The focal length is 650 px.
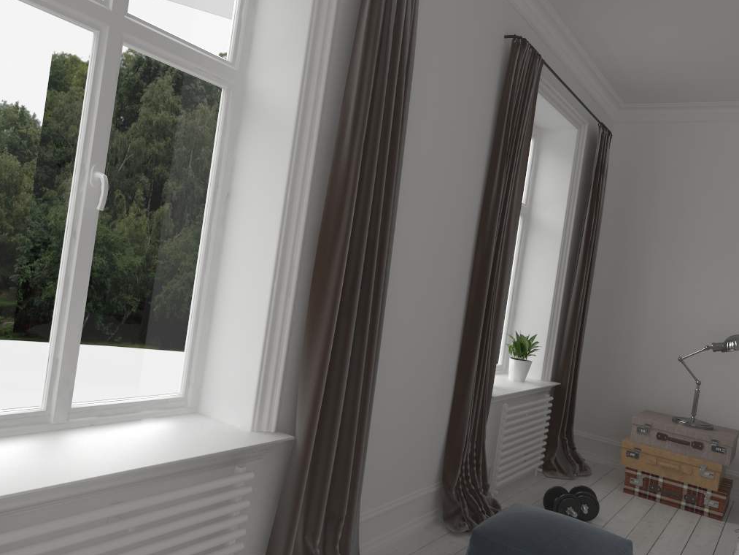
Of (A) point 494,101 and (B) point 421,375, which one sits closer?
(B) point 421,375

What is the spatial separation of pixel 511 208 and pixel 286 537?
7.46ft

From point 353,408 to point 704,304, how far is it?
149 inches

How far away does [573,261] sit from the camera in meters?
5.13

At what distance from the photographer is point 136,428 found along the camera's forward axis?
7.06ft

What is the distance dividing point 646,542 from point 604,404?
6.06ft

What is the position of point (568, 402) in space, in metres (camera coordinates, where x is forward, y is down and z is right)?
(5.04, 0.97, 1.55)

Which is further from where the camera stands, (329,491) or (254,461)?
(329,491)

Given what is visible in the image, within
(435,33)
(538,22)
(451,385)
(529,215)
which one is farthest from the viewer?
(529,215)

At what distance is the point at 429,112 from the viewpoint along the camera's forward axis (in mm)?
3004

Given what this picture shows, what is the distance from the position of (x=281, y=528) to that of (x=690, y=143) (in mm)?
4599

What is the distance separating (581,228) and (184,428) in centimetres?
388

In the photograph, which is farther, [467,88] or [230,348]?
[467,88]

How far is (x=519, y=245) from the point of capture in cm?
506

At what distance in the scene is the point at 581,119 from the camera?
487 cm

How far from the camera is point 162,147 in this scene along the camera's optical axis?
2.24 meters

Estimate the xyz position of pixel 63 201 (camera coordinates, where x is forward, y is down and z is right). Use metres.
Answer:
(1.97, -0.23, -0.93)

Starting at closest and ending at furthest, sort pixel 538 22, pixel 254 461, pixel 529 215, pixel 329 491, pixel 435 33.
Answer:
1. pixel 254 461
2. pixel 329 491
3. pixel 435 33
4. pixel 538 22
5. pixel 529 215

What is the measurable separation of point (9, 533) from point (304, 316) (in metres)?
1.20

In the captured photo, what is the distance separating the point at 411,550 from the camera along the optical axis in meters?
3.14

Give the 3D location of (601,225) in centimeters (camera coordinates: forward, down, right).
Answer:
(560, -45, 201)

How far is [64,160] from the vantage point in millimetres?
1957

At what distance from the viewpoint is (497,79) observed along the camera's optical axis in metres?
3.57
